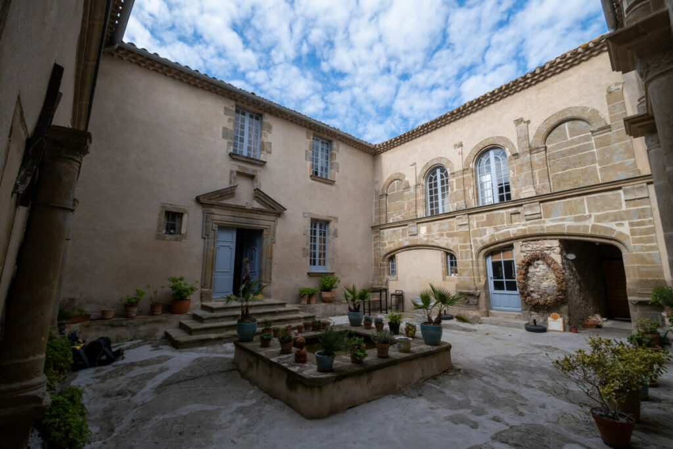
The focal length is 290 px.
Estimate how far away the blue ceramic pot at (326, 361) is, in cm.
334.8
